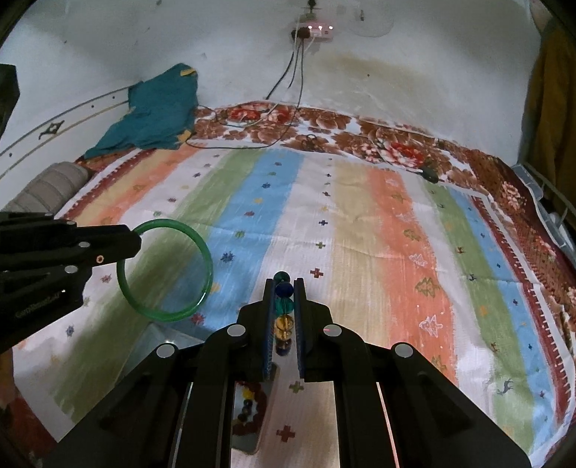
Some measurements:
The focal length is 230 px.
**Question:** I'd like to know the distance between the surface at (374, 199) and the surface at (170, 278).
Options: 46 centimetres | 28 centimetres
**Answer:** 46 centimetres

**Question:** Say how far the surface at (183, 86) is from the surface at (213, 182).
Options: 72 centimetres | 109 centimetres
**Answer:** 72 centimetres

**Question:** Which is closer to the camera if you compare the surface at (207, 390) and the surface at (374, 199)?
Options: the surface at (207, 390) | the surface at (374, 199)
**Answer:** the surface at (207, 390)

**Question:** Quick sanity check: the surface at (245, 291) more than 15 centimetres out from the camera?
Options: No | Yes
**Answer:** Yes

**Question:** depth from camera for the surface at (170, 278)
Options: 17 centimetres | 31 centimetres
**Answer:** 31 centimetres

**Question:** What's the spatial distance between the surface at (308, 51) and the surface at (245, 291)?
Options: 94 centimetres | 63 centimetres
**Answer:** 94 centimetres

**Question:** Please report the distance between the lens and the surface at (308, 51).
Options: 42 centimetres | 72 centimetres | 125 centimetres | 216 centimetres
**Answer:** 72 centimetres

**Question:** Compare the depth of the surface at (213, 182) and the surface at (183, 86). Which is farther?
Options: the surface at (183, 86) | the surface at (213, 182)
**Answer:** the surface at (183, 86)

